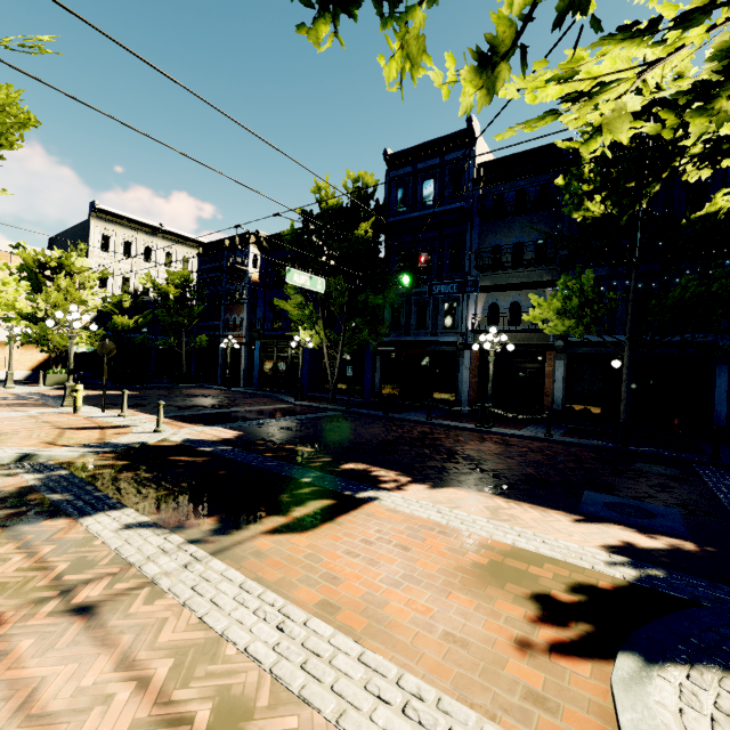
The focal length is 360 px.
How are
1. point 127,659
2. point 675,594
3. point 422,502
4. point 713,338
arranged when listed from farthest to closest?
1. point 713,338
2. point 422,502
3. point 675,594
4. point 127,659

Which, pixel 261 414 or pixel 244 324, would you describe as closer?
pixel 261 414

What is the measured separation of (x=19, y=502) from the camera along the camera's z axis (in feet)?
16.9

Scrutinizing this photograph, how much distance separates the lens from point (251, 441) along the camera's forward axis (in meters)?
9.68

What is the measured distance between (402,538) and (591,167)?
11.8 metres

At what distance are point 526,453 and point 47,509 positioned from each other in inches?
397

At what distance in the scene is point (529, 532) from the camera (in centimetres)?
498

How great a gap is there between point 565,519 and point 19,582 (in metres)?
6.58

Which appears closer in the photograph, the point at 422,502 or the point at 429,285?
the point at 422,502

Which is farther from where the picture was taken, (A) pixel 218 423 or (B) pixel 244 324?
(B) pixel 244 324

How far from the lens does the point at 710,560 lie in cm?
446

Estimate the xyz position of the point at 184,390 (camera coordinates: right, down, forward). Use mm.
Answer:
(-11655, 1655, 23531)

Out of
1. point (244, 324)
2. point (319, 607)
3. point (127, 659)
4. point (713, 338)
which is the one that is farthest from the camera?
point (244, 324)

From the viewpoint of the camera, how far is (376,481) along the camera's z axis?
22.5 feet

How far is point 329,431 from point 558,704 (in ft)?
31.6

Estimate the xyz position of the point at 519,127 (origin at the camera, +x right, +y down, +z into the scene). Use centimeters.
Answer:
(98, -151, 231)

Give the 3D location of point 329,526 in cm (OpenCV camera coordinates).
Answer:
(-48, 214, 485)

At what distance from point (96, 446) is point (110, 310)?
19.6 metres

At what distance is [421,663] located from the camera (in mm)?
2668

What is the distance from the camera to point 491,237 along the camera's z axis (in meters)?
17.8

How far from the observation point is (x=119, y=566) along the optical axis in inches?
146

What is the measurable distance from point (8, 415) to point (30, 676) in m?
12.0

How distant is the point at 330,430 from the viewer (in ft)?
39.2
